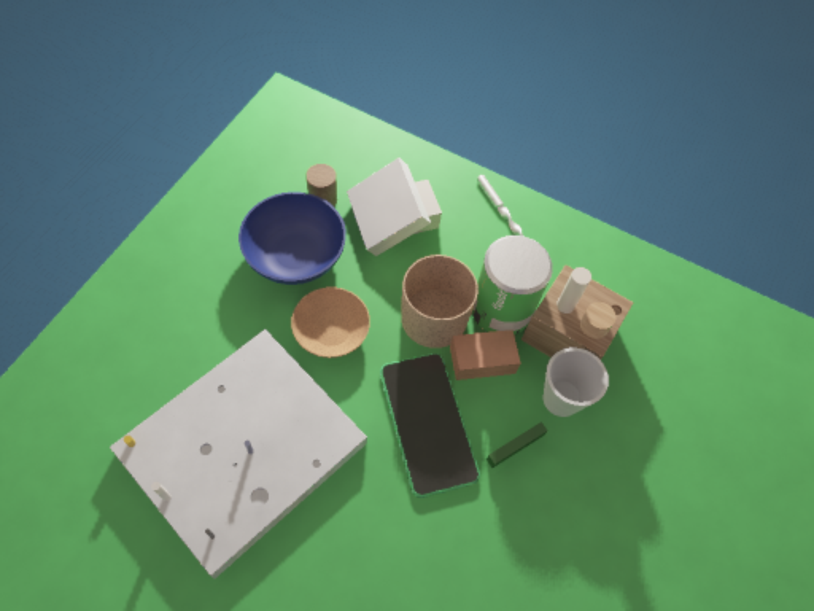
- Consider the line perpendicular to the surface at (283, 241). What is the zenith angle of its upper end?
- 2°
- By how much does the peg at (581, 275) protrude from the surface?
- 6.5 cm
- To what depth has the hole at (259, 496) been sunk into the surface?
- 0.5 cm
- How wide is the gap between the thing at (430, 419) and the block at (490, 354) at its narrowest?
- 0.8 cm
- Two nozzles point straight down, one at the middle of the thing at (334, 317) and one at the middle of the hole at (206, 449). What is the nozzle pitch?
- 19.3 cm
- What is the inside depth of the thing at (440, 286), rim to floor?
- 7.3 cm
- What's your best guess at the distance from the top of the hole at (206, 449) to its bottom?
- 0.5 cm
